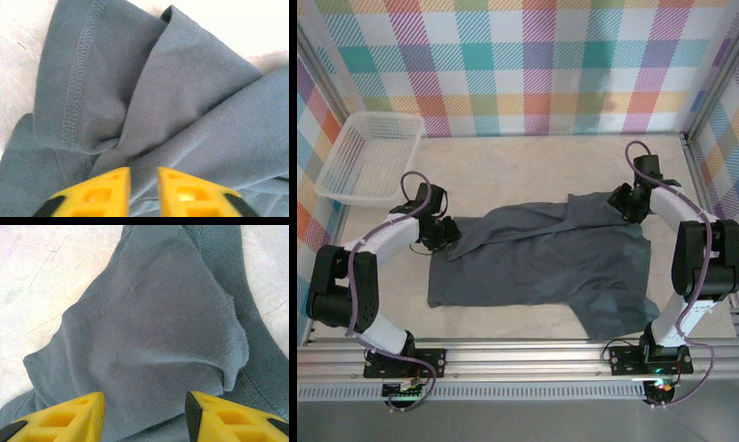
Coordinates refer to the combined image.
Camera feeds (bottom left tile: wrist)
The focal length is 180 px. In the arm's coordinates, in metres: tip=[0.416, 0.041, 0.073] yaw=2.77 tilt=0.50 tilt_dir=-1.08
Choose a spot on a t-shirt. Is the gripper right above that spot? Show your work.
T-shirt: pixel (158, 324)
Going straight down, the gripper lands at: (164, 376)
Offset right in the image ~ -0.003 m
Offset up in the image ~ 0.036 m
Image right, in the arm's axes = (cos(yaw), sin(yaw)) = (cos(2.77), sin(2.77)) = (-0.932, 0.363)
Image up, in the arm's axes = (-sin(yaw), cos(yaw)) = (-0.363, -0.932)
Move = offset right * image right + offset up * image up = -0.003 * (-0.932, 0.363) + 0.036 * (-0.363, -0.932) = (-0.010, -0.035) m
Target = tip + move = (0.416, 0.041) + (-0.010, -0.035) = (0.406, 0.006) m
Length of the move = sqrt((-0.010)**2 + (-0.035)**2) = 0.036 m
Lined up (within 0.02 m)? 0.036 >= 0.02, so no
